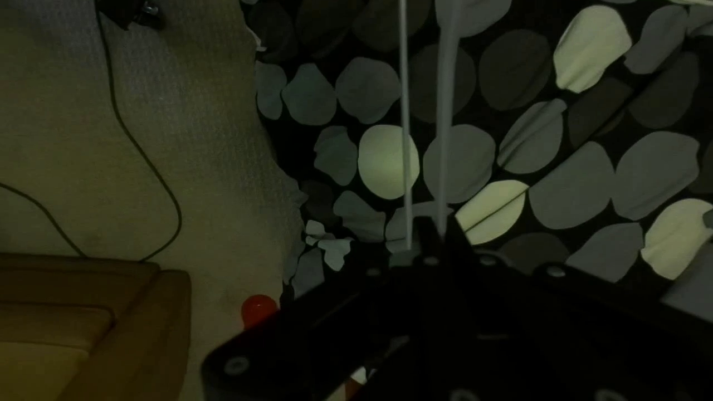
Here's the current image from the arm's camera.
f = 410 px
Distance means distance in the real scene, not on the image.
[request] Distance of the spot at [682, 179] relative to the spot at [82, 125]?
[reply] Approx. 51.6 in.
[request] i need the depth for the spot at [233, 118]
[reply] Approx. 45.1 in.
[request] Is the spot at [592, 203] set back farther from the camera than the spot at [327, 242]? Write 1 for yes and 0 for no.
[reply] 0
